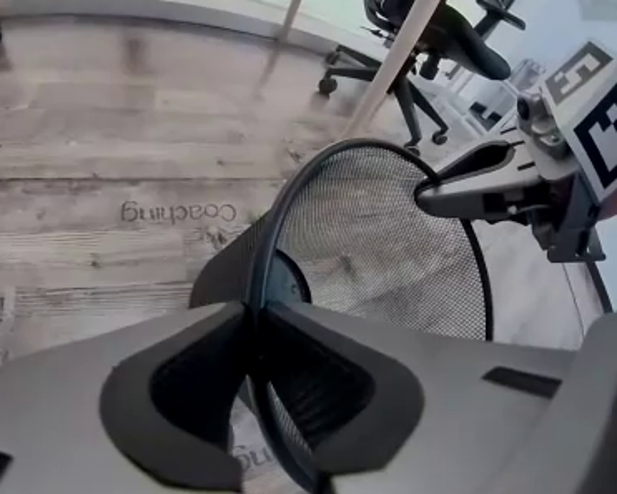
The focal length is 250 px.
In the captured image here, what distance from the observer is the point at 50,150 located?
0.291m

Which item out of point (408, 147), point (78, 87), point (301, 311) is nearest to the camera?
point (301, 311)

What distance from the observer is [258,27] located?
786mm

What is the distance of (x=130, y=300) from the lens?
309 mm

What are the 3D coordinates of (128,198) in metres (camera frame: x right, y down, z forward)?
(-0.302, -0.070, 0.352)

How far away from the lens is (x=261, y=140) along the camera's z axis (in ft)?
1.842

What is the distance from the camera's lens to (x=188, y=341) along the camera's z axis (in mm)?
76

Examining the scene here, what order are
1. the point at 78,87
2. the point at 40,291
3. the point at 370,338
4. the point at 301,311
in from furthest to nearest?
the point at 78,87
the point at 40,291
the point at 301,311
the point at 370,338

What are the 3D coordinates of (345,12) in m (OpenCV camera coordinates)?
(0.294, -1.340, 1.089)

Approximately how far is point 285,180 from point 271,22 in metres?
0.840

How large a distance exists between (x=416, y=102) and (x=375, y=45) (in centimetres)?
69.9

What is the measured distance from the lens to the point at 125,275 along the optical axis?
1.036 feet

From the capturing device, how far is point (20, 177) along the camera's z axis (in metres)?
0.250

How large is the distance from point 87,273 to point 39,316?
0.095m

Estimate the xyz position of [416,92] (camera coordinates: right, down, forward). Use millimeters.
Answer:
(475, -600, 893)

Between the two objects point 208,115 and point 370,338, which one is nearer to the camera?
point 370,338

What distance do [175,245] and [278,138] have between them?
380 mm

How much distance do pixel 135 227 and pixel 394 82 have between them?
101.5cm

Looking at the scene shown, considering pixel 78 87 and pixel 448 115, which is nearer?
pixel 78 87

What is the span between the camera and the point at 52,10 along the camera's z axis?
336mm

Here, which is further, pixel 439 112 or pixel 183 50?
pixel 439 112

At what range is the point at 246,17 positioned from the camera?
0.730 m

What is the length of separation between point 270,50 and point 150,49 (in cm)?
49.4
